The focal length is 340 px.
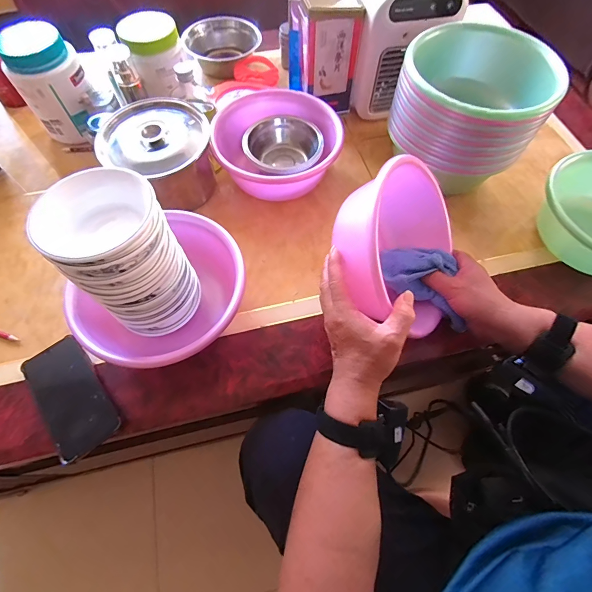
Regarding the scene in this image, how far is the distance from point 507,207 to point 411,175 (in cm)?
26.8

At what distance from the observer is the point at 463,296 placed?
17.10 inches

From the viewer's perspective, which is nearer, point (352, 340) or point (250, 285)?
point (352, 340)

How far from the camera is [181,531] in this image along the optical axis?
2.786ft

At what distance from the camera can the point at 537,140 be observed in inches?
27.90

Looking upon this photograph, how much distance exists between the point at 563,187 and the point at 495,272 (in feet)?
0.75

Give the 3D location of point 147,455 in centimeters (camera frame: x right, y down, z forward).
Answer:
(-33.2, 35.7, 75.4)

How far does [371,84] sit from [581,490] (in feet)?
2.43

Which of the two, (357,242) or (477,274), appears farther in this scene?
(477,274)

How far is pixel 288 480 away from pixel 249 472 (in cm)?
5.0

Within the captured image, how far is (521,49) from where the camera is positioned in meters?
0.51

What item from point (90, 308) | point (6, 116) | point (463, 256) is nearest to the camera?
point (90, 308)

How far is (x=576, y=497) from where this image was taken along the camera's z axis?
445 mm

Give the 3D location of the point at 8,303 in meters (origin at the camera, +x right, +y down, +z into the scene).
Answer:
(-0.446, 0.012, 0.523)

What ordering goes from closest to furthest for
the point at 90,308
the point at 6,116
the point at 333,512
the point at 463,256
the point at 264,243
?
the point at 333,512
the point at 90,308
the point at 463,256
the point at 264,243
the point at 6,116

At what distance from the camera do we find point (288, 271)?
0.54 meters

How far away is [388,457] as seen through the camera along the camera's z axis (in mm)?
382

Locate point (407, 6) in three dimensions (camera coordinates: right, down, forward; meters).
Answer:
(0.184, -0.478, 0.557)

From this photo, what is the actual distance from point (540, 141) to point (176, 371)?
33.21 inches

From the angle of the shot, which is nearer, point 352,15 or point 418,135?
point 418,135

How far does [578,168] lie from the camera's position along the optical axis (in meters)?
0.57

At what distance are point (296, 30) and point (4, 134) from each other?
650mm

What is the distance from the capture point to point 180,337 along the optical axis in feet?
1.55
